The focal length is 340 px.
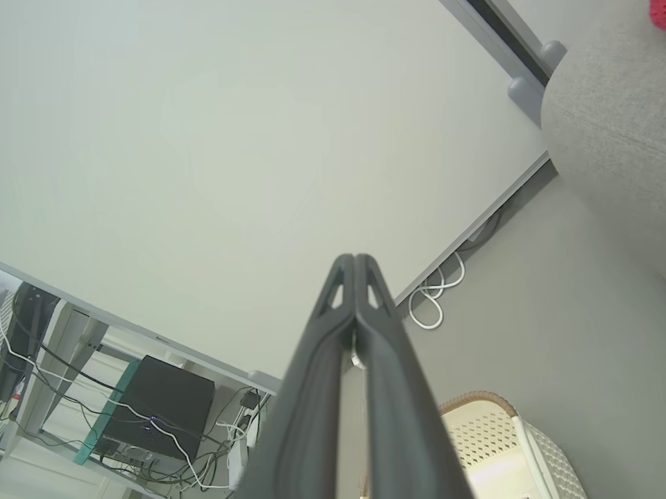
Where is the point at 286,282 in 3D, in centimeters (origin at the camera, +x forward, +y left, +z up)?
(83.6, 11.1, -7.9)

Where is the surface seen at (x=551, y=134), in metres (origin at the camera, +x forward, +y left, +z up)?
(0.350, -0.239, 0.126)

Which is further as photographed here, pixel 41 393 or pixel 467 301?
pixel 41 393

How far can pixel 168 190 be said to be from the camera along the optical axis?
71.0 centimetres

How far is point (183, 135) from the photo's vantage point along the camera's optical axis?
652mm

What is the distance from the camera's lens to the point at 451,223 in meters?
0.76

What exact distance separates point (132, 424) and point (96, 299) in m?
1.14

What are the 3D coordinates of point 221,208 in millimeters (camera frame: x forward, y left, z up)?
(731, 233, 88)

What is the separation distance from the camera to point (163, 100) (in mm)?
620

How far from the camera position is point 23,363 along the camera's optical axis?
0.99 metres

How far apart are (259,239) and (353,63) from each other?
407 mm

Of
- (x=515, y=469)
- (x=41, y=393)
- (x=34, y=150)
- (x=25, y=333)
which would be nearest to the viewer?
(x=515, y=469)

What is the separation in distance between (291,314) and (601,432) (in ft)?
2.19

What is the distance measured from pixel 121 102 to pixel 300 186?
1.154ft

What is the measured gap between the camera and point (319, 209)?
0.73 meters

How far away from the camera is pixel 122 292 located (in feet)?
2.77

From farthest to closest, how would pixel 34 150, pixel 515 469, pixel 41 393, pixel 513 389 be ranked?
pixel 41 393, pixel 34 150, pixel 513 389, pixel 515 469

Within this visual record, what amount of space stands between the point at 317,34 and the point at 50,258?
75.6cm

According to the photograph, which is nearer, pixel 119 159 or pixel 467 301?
pixel 119 159

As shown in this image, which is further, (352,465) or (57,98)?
(352,465)

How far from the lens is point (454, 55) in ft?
1.91

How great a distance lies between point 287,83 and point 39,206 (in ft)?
1.90

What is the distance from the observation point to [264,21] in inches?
21.92
